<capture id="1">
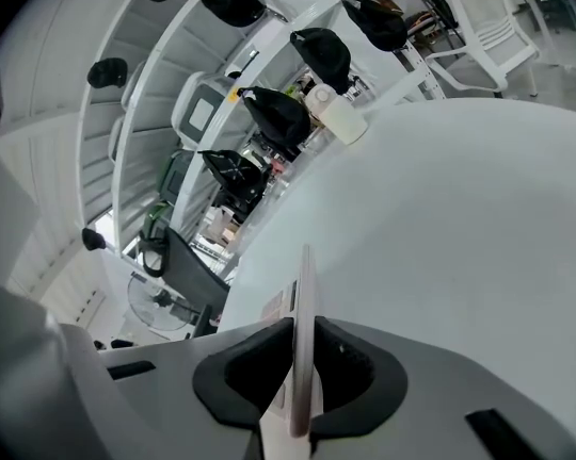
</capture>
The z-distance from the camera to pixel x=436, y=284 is seven centimetres.
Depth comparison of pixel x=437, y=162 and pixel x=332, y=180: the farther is pixel x=332, y=180.
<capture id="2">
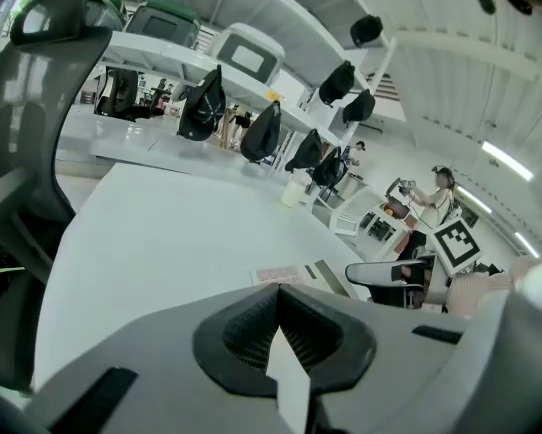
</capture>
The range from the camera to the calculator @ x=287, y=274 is twenty-six centimetres.
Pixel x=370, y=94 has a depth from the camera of sixty-five centimetres.
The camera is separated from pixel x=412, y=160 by two hundred eighty-eight centimetres.
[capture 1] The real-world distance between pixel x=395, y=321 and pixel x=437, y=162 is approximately fourteen centimetres.
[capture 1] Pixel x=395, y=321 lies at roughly eight centimetres from the camera.
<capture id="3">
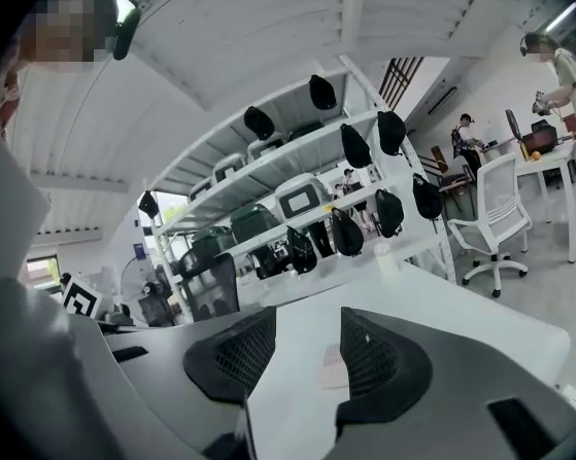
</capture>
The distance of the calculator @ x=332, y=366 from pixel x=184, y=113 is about two hundred sixty-four centimetres.
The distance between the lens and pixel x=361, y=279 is sixty-two centimetres.
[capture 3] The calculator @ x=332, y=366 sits twenty-six centimetres from the camera.
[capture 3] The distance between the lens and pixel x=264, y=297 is one hundred one centimetres.
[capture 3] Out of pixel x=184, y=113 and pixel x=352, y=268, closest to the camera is pixel x=352, y=268.
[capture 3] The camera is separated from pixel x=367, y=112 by seventy-five centimetres.
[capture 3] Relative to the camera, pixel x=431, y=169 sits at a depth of three hundred twenty-five centimetres.
